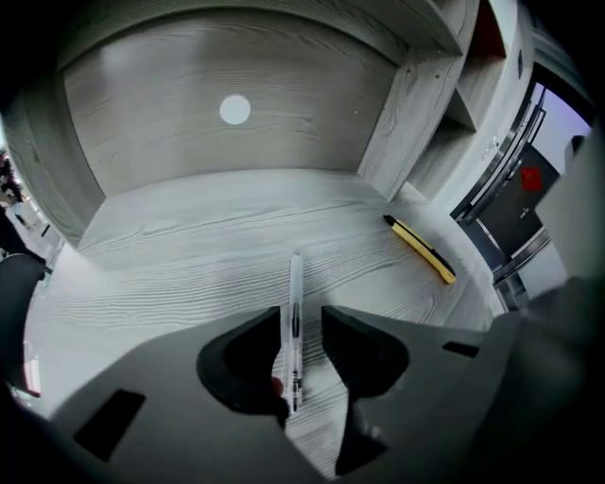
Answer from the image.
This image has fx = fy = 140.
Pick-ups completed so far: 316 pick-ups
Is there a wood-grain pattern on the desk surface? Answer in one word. Yes
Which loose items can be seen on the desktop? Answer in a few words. A clear pen and a yellow-and-black cutter
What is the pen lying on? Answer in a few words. A grey wood-grain desk
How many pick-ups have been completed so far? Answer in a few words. 316 pick-ups
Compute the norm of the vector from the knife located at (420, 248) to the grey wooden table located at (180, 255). approx. 342 millimeters
